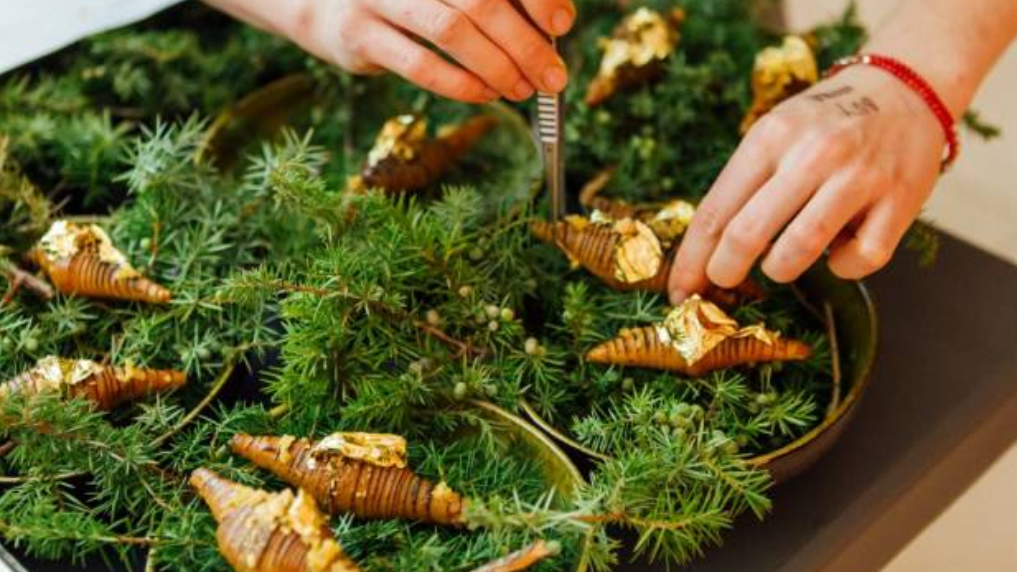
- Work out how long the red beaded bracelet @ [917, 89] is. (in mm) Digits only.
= 58
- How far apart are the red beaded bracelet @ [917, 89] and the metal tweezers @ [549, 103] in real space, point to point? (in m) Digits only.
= 0.17
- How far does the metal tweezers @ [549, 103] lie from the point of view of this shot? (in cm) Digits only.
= 81
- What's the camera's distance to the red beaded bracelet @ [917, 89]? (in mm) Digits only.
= 828
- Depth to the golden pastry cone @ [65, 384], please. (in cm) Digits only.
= 73
